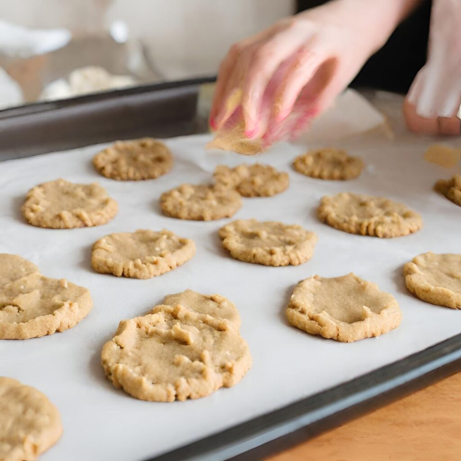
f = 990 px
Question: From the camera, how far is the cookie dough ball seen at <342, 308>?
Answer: 55.5 centimeters

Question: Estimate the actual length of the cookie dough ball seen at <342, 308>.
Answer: 6.2 centimeters

